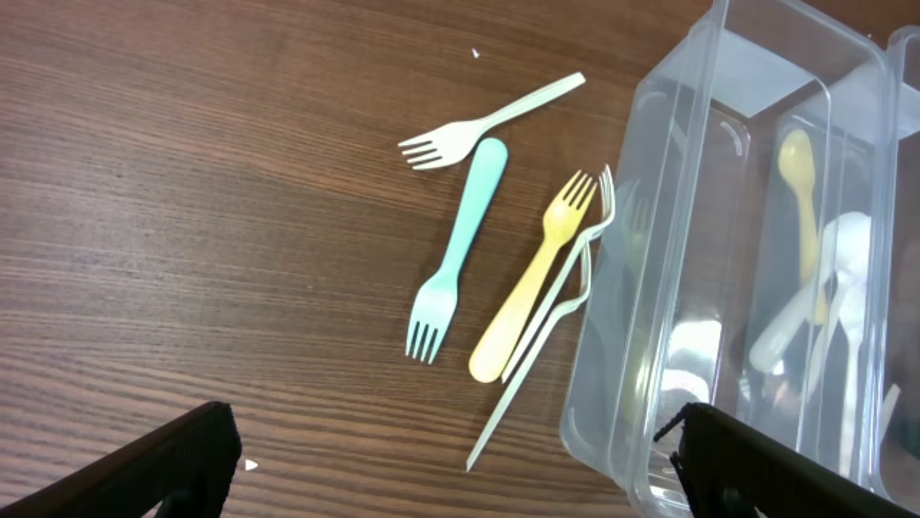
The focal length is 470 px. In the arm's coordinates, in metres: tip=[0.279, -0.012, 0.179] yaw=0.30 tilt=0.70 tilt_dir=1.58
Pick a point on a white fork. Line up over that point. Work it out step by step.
White fork: at (442, 148)
Spot straight below the gripper: (379, 381)
Offset right in the picture ≈ 0.033 m
Offset up in the picture ≈ 0.152 m
Picture right, in the arm's axes = (cos(yaw), sin(yaw)) = (cos(0.30), sin(0.30)) = (0.955, 0.296)
Picture up, in the arm's axes = (-sin(yaw), cos(yaw)) = (-0.296, 0.955)
Move = offset right · picture right + offset up · picture up = 0.033 · (0.955, 0.296) + 0.152 · (-0.296, 0.955) = (-0.013, 0.155) m
Target = tip + move = (0.279, -0.012) + (-0.013, 0.155) = (0.266, 0.143) m
Length of the move = √((-0.013)² + 0.155²) = 0.156 m
Already lined up (within 0.02 m)? 0.156 ≥ 0.02, so no
